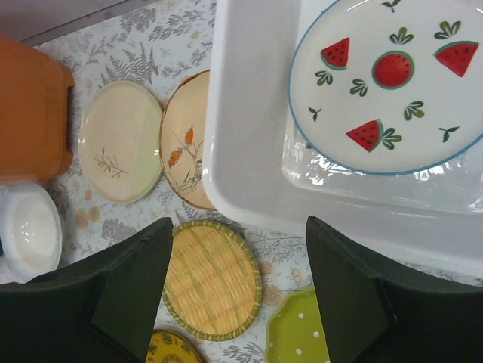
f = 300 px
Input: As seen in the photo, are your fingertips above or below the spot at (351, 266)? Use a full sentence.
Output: In the photo, the fingertips are above the spot at (351, 266).
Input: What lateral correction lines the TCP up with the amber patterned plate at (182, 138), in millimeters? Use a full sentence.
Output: Laterally, the amber patterned plate at (182, 138) lies away from the gripper tips by 91 mm left.
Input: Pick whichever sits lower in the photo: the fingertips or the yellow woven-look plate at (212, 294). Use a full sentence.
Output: In the photo, the yellow woven-look plate at (212, 294) appears lower than the fingertips.
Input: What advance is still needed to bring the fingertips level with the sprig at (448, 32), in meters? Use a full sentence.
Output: To be level with the sprig at (448, 32), the gripper must still advance 0.216 m.
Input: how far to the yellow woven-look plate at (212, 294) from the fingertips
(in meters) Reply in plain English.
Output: Straight-line range from the fingertips to the yellow woven-look plate at (212, 294): 0.332 m.
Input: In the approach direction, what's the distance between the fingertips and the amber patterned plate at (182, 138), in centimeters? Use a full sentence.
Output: The approach depth from the fingertips to the amber patterned plate at (182, 138) is about 26.6 cm.
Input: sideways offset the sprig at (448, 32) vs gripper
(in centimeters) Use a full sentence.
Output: Taken left-right from the claw, the sprig at (448, 32) is located 20.1 cm right.
